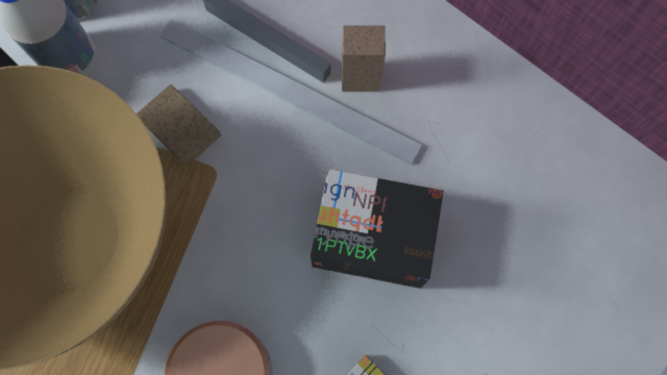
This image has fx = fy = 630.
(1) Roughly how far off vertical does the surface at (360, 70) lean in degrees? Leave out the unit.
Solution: 0
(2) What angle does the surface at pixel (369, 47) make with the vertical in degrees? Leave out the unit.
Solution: 90
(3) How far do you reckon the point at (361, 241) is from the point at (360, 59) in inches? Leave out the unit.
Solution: 6.3
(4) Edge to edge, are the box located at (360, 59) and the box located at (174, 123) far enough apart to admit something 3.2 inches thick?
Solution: Yes.
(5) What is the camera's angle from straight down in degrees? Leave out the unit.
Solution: 16
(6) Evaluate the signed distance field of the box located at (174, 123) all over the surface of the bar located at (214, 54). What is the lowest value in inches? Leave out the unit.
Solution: 1.6
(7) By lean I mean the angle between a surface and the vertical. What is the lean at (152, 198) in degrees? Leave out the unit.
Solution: 33
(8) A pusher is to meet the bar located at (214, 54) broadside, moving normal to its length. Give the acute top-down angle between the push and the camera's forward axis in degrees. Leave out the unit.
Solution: 29
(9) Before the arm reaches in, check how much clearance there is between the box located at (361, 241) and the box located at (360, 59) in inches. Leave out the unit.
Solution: 3.9
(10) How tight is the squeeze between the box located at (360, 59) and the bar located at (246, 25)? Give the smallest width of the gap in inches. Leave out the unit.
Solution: 0.4
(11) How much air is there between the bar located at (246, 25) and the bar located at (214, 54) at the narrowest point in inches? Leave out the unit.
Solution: 0.5
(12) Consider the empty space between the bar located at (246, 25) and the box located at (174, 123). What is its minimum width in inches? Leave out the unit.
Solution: 3.4
